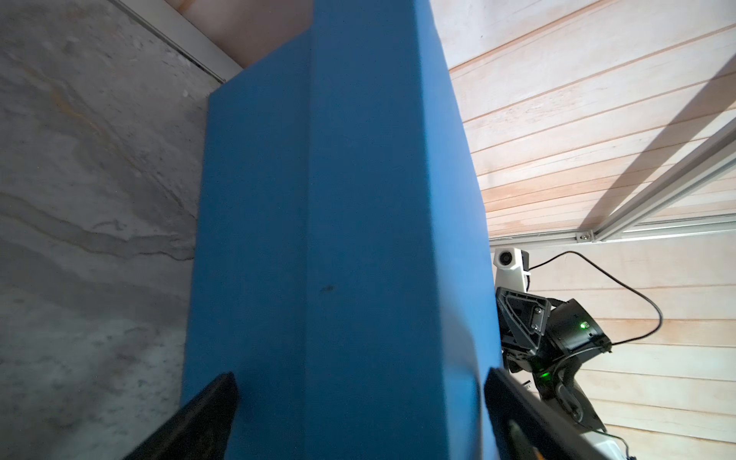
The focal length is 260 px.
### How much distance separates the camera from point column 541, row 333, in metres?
0.311 metres

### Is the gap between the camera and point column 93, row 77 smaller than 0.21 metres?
Yep

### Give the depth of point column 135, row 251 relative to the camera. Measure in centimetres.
10.9 centimetres

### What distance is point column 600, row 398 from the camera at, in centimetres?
66.1 centimetres

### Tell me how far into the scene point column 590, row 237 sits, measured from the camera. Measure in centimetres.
67.2 centimetres

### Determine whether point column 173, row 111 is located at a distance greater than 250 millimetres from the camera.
Nope

